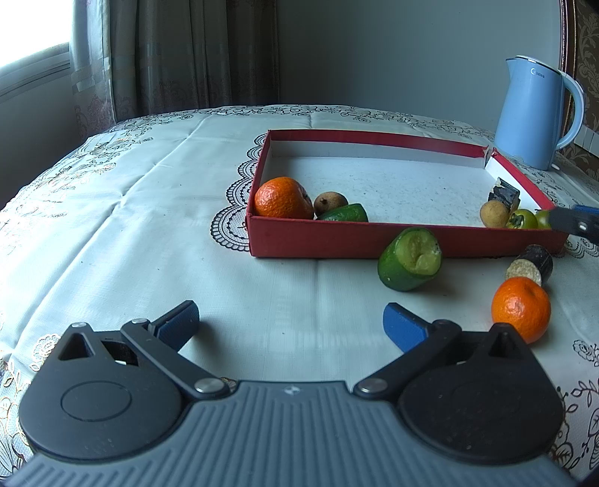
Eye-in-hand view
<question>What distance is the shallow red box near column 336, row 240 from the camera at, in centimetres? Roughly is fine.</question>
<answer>18 centimetres</answer>
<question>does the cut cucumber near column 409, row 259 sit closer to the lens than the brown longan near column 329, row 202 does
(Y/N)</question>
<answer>Y</answer>
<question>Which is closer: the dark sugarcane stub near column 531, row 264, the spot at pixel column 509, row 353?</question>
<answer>the spot at pixel column 509, row 353</answer>
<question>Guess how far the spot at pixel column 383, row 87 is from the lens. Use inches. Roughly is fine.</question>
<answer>41 inches</answer>
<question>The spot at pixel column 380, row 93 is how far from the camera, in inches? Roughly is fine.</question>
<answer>42 inches</answer>
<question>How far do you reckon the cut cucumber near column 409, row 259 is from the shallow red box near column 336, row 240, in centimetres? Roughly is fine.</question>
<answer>5 centimetres</answer>
